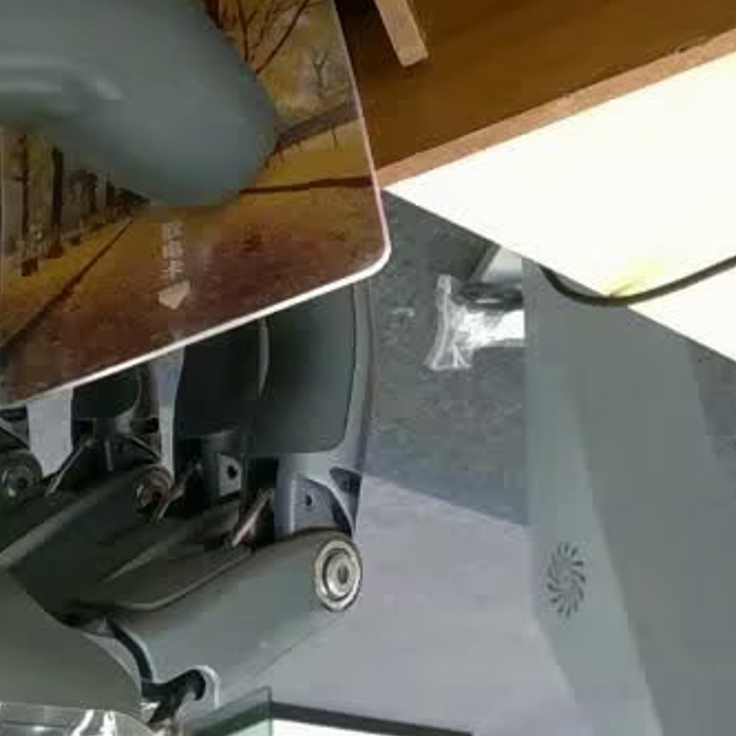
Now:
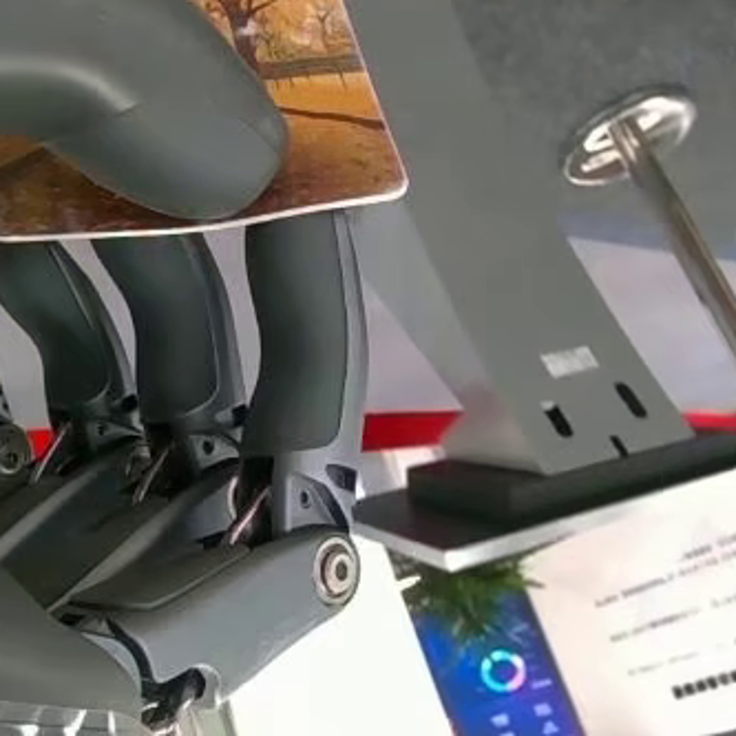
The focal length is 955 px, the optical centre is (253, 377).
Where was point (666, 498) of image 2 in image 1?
out of view
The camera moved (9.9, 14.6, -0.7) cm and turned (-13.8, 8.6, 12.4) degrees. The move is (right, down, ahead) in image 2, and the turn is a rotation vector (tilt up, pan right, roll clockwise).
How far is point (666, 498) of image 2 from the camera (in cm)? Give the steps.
In image 1: out of view, so can't triangulate
Depth by eye ≈ 98.8 cm
